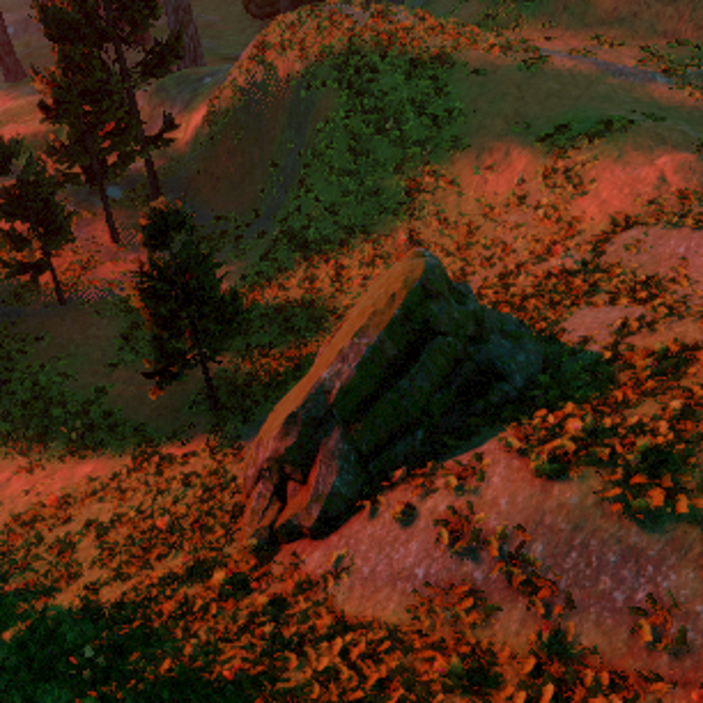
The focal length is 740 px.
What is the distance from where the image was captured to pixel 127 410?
2190 cm

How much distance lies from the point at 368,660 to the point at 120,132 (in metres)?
25.2

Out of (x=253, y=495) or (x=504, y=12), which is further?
(x=504, y=12)

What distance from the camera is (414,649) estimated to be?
34.8ft

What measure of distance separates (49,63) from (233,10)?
48.0 ft

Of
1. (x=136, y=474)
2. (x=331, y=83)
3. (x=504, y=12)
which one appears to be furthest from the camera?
(x=504, y=12)

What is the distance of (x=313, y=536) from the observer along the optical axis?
13229mm

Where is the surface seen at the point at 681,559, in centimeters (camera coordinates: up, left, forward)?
(-276, -418, 992)

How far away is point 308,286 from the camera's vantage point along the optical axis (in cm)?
2504

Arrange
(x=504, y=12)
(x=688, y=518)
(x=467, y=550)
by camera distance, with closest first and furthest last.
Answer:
(x=688, y=518) → (x=467, y=550) → (x=504, y=12)

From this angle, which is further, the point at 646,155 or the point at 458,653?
the point at 646,155

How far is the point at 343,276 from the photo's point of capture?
80.8 feet

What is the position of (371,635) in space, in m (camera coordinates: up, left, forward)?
(-4.39, -0.31, 10.92)

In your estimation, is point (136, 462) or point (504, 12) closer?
point (136, 462)

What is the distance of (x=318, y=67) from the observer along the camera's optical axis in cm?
3094

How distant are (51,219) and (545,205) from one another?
16943mm

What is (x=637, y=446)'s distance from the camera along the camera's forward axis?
1069 centimetres

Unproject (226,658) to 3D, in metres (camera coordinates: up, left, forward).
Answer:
(-4.97, 2.01, 11.10)

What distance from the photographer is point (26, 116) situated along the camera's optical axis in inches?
1772

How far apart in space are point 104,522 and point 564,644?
11.0 m

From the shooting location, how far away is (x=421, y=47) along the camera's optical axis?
2924 cm

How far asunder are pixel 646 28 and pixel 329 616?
26993 mm

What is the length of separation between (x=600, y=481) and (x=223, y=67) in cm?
3614
